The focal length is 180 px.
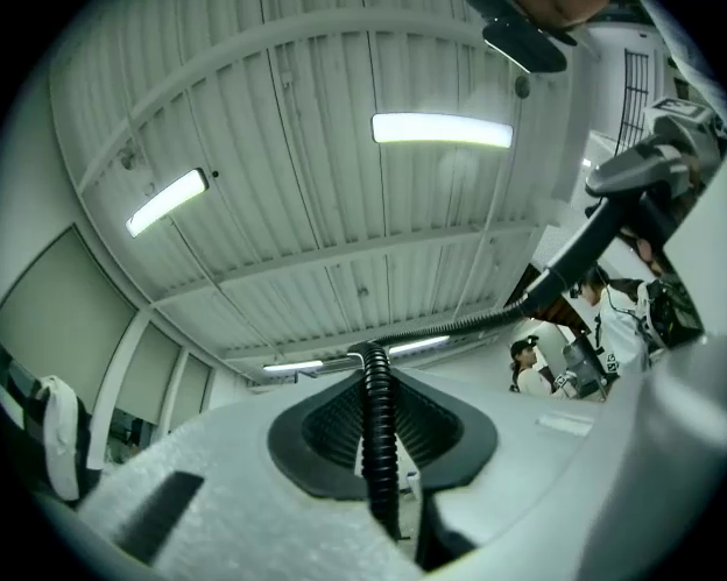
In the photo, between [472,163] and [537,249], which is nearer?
[472,163]

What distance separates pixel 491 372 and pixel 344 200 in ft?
16.163

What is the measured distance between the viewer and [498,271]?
2.617 meters

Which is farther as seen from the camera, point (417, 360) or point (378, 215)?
point (417, 360)

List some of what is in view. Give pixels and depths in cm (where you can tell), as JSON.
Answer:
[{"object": "black ribbed hose", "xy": [460, 327]}, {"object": "ribbed ceiling", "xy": [345, 143], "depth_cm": 119.7}]

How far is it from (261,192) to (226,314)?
2.033 metres

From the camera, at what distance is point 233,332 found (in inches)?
106.99

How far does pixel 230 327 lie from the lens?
261.9cm

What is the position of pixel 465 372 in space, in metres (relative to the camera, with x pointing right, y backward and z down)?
(2.498, -3.761, 2.052)

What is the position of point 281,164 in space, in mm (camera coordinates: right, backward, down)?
(-711, -1235, -1059)

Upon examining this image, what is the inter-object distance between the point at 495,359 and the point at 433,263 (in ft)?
12.022

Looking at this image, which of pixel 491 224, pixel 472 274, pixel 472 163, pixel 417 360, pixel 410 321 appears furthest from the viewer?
pixel 417 360

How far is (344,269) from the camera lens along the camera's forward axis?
215.0 cm

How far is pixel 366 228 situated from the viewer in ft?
5.906

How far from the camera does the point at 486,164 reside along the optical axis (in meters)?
1.372

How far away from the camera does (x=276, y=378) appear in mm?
4065

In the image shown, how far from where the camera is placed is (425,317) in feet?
10.303

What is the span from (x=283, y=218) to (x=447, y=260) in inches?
82.67
